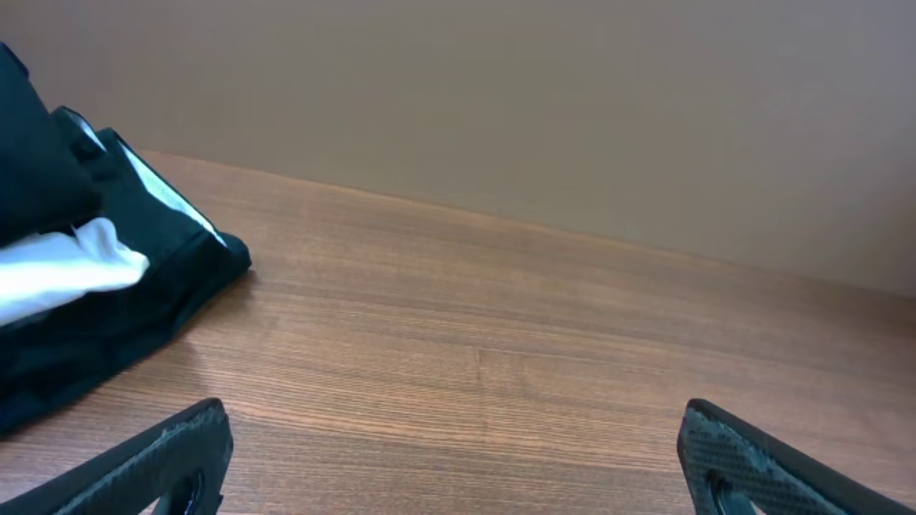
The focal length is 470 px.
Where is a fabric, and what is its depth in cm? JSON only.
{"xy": [59, 266], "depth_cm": 24.3}
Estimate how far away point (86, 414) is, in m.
0.26
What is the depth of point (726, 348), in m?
0.48
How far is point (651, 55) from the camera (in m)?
0.53
